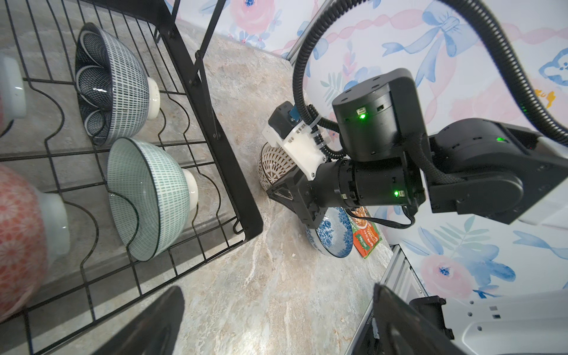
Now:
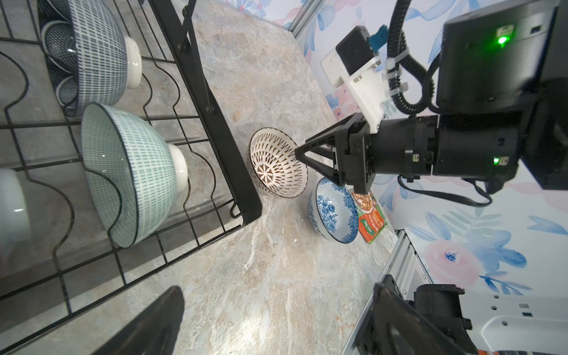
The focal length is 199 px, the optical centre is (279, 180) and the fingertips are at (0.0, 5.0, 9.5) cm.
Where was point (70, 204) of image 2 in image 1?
[96, 222]
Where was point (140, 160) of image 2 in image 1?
[163, 185]
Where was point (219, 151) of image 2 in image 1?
[224, 173]
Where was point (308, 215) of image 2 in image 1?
[306, 231]
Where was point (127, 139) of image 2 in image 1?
[153, 168]
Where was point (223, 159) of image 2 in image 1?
[227, 180]
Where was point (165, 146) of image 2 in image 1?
[181, 172]
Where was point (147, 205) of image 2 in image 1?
[167, 223]
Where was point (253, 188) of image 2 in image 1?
[255, 206]
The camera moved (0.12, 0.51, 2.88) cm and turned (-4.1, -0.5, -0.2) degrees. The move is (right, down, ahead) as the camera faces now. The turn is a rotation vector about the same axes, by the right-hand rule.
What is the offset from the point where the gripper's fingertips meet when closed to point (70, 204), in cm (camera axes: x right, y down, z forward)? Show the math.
Same point in image 1: (96, 222)
Lens distortion: small
Corrected for the turn = (96, 222) rotated by (4.1, 0.5, 0.2) degrees = (101, 206)
Disparity in x = 101 - 70 = 31 px
Pixels from centre = 101 - 279 = -178 px
Depth = (focal length * move right - pixels from centre * move ahead) / disparity = (199 * 0.12 - (-178) * 2.88) / 31 = (23.88 - (-512.64)) / 31 = 536.52 / 31 = 17.3 cm
Right of the camera: about -18.2 cm
Down from the camera: about 1.9 cm
Offset = (right, down, depth) - fingertips = (-18.2, 1.9, 17.3) - (0.0, 5.0, 9.5) = (-18.2, -3.1, 7.8) cm
Would the fingertips close on that exact spot? no
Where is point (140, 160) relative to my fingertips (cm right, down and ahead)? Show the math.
Same point in image 1: (163, 185)
Lens distortion: small
Corrected for the turn = (163, 185) rotated by (4.1, 0.5, 0.2) degrees = (165, 170)
Disparity in x = 165 - 140 = 25 px
Pixels from centre = 165 - 279 = -114 px
Depth = (focal length * move right - pixels from centre * move ahead) / disparity = (199 * 0.12 - (-114) * 2.88) / 25 = (23.88 - (-328.32)) / 25 = 352.2 / 25 = 14.1 cm
Right of the camera = (x - centre x) * depth / focal length = (140 - 279) * 14.1 / 199 = -9.8 cm
Down from the camera = (y - centre y) * depth / focal length = (160 - 180) * 14.1 / 199 = -1.4 cm
Offset = (right, down, depth) - fingertips = (-9.8, -1.4, 14.1) - (0.0, 5.0, 9.5) = (-9.8, -6.4, 4.6) cm
Would the fingertips close on that exact spot? no
